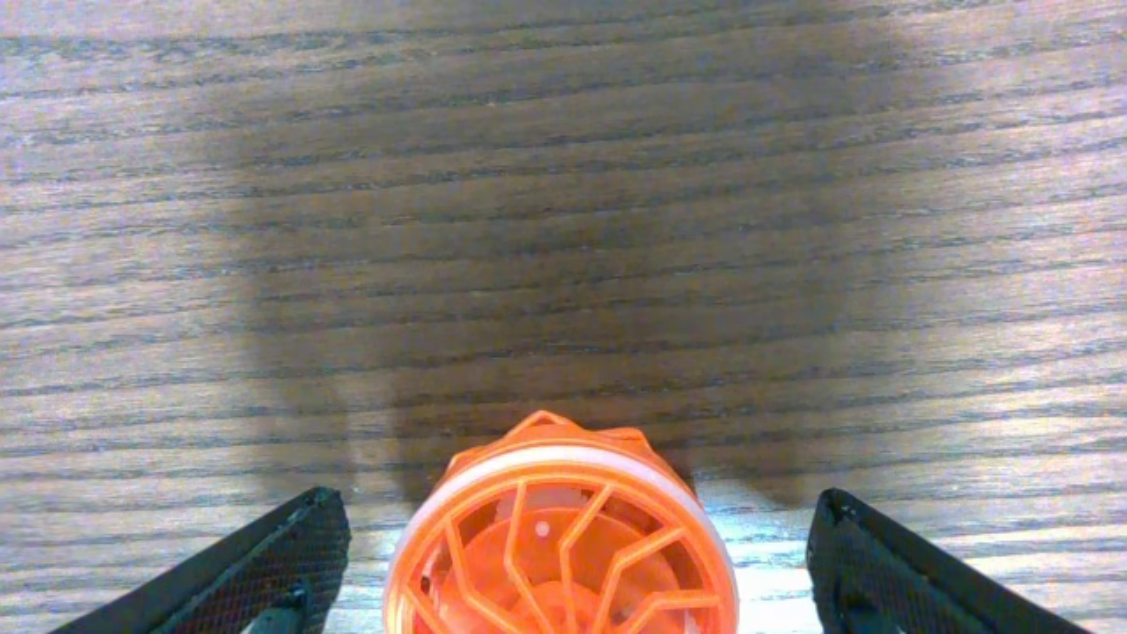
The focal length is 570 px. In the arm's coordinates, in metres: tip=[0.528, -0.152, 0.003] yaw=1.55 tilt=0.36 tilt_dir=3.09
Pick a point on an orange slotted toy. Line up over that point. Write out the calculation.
Orange slotted toy: pixel (560, 543)
Going straight down, the gripper lands at: (563, 520)
Offset right in the image ≈ 0.000 m
Offset up in the image ≈ 0.004 m
Image right, in the arm's axes = (cos(yaw), sin(yaw)) = (cos(1.55), sin(1.55)) = (0.021, 1.000)
Image up, in the arm's axes = (-sin(yaw), cos(yaw)) = (-1.000, 0.021)
Move = offset right · image right + offset up · image up = 0.000 · (0.021, 1.000) + 0.004 · (-1.000, 0.021) = (-0.004, 0.000) m
Target = tip + move = (0.528, -0.152) + (-0.004, 0.000) = (0.524, -0.152) m
Length of the move = √((-0.004)² + 0.000²) = 0.004 m
Lined up to begin with (within 0.02 m)? 0.004 < 0.02, so yes
